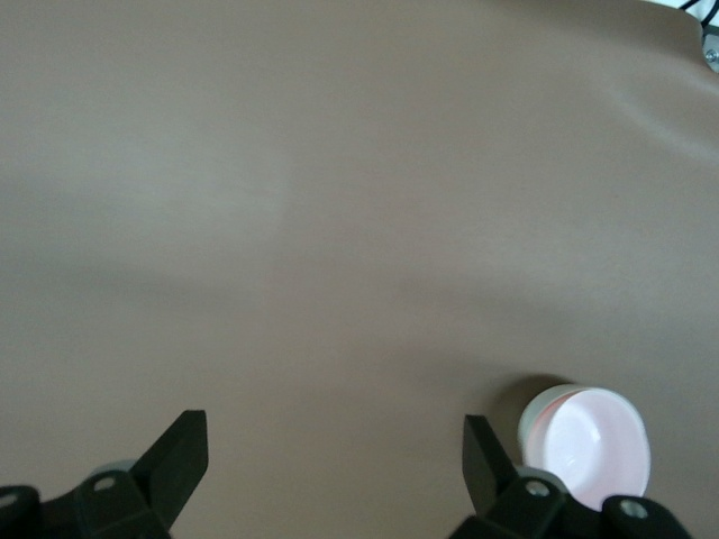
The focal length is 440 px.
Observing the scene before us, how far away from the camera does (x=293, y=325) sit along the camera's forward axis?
17.86 inches

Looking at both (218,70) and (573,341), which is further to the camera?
(573,341)

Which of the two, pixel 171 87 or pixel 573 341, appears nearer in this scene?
pixel 171 87

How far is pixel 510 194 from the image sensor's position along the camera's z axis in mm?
450

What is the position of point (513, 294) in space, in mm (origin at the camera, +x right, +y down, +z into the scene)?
(159, 21, 457)

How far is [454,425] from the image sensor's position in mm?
465

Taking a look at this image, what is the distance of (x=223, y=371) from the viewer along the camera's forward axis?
0.455 m

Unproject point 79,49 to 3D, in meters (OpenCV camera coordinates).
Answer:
(-0.282, -0.223, 0.428)

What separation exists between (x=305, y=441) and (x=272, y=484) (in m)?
0.059

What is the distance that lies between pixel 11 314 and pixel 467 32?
1.803 feet

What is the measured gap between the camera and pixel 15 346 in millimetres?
448

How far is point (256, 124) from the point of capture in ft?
1.438

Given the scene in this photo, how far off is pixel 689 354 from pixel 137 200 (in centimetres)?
60.6

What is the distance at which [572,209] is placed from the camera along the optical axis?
0.453 metres

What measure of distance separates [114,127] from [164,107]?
0.055 metres

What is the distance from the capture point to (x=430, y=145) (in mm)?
444

